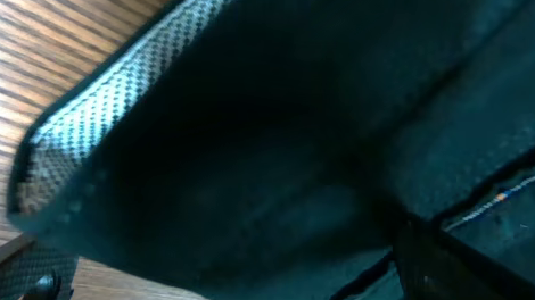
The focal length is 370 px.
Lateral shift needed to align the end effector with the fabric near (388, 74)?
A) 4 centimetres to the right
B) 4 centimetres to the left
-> A
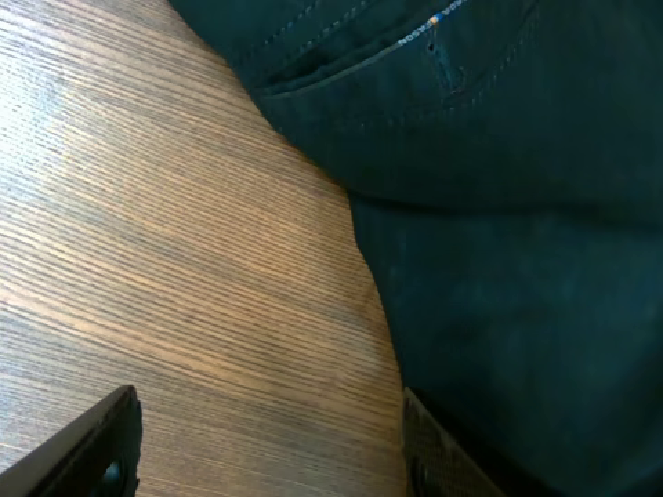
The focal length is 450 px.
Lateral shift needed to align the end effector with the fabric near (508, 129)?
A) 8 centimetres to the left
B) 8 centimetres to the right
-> B
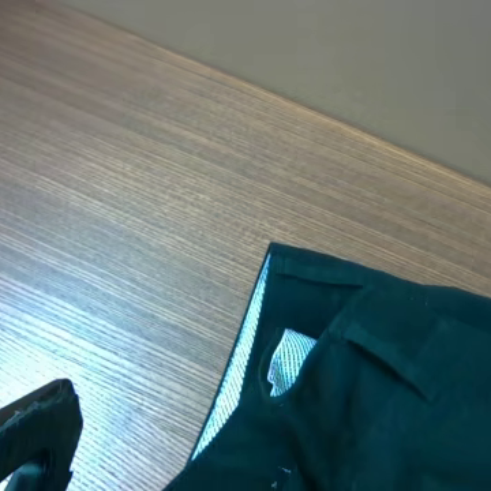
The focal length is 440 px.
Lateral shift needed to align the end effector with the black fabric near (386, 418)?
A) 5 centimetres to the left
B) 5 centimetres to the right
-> B
